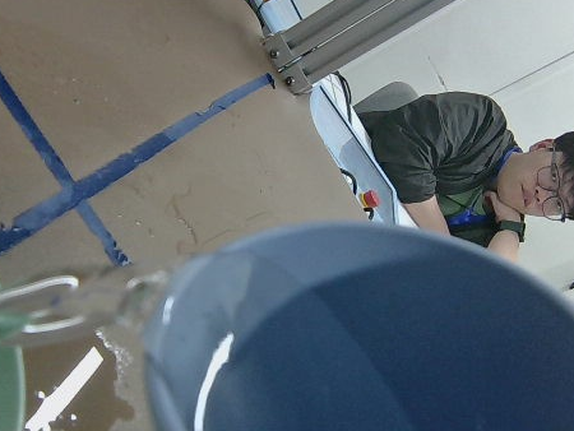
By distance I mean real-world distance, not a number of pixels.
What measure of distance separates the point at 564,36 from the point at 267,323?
2.42m

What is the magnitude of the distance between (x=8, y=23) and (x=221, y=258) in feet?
0.64

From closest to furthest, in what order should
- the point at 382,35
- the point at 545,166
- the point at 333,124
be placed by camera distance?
the point at 382,35, the point at 333,124, the point at 545,166

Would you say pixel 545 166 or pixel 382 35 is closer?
pixel 382 35

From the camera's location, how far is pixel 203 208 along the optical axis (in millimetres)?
374

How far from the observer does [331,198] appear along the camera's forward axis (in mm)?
595

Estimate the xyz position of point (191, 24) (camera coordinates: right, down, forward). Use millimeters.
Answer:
(-80, -160, 486)

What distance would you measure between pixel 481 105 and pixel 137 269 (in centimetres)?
122.7

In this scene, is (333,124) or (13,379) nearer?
(13,379)

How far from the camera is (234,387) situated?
0.19 m

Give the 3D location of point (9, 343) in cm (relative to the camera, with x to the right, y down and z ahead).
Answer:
(-7.7, 3.6, 16.7)

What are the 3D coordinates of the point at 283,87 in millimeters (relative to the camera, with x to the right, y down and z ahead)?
(-3, -134, 610)

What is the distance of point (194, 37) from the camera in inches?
18.84

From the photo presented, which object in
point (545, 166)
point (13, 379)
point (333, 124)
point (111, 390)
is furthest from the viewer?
point (545, 166)

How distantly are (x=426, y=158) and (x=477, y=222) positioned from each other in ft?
0.80

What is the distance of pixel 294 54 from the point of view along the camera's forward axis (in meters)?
0.60

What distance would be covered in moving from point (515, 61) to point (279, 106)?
6.645 feet

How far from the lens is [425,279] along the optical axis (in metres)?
0.18

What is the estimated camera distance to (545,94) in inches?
91.69

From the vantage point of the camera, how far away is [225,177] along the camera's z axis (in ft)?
1.37

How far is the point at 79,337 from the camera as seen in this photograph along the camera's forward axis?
24.6 centimetres

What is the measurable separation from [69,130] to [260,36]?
1.215 ft

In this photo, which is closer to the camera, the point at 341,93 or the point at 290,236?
the point at 290,236
